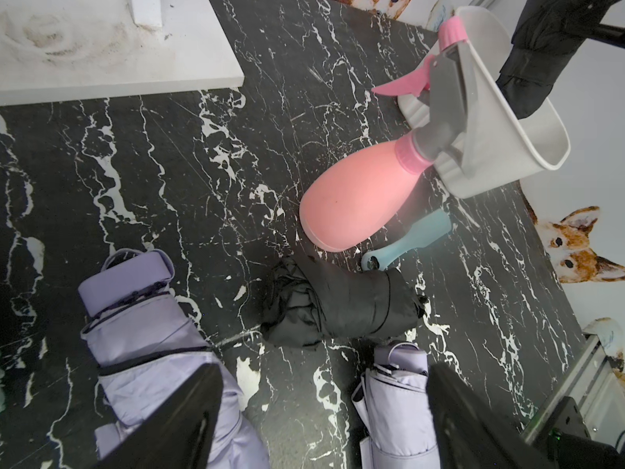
As seen in the photo, from the pink spray bottle the gripper is off to the left.
The way the pink spray bottle must go, vertically in the frame, to land at the lilac fabric at (390, 398) is down.
The sideways direction that takes the gripper away from the lilac fabric at (390, 398) is left.
